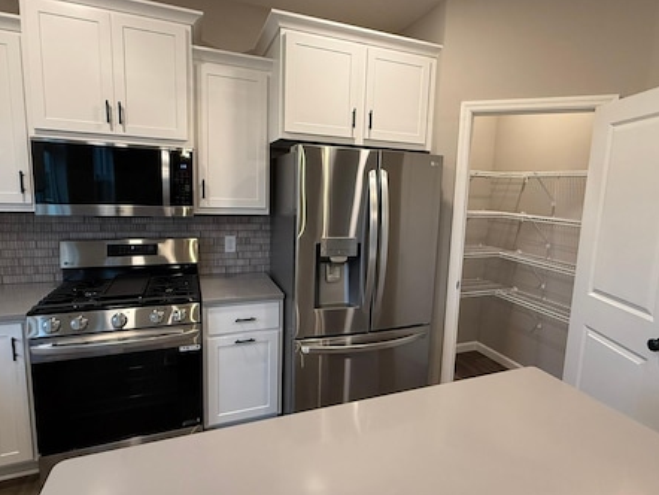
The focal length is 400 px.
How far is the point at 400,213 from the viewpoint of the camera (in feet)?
7.28

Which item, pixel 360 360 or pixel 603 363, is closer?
pixel 603 363

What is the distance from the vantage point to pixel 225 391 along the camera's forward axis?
7.57 ft

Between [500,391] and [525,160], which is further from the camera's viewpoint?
[525,160]

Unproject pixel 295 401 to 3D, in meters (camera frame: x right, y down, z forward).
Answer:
(-0.17, 0.84, 2.24)

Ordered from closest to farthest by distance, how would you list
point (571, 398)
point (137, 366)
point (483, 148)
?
1. point (571, 398)
2. point (137, 366)
3. point (483, 148)

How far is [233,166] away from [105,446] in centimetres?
160

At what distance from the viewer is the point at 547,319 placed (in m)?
3.04

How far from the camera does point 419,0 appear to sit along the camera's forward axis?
2438 millimetres

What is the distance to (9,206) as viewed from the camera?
2.14 meters

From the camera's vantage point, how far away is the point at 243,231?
2.77 metres

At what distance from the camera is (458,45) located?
2.37 metres

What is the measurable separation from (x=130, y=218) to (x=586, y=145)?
10.1 ft

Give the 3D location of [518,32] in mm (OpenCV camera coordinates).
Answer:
(1101, -1253, 2263)

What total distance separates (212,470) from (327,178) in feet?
4.88

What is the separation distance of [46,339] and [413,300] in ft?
5.98

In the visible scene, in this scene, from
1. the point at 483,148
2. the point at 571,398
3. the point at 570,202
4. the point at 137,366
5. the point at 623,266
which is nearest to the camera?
the point at 571,398

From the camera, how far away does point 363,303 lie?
88.1 inches

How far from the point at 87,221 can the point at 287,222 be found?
118 cm

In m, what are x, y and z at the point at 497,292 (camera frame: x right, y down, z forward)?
(1.39, 0.37, 3.25)

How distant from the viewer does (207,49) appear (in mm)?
2287

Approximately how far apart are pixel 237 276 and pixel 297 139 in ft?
3.35

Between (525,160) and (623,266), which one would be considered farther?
(525,160)
